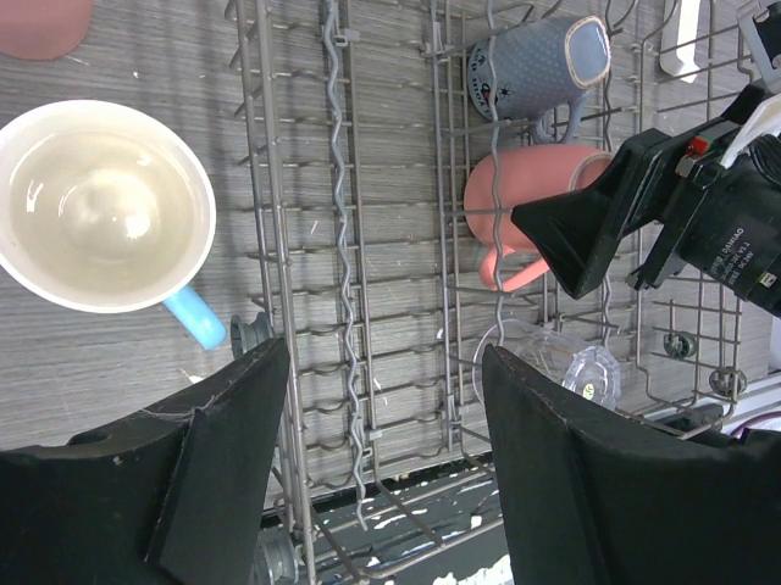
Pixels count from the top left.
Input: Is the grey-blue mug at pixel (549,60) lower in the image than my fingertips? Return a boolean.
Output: false
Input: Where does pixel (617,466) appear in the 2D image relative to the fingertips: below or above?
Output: below
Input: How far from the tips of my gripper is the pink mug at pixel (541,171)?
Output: 219 mm
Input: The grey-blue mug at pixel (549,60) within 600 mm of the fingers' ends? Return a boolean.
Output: true
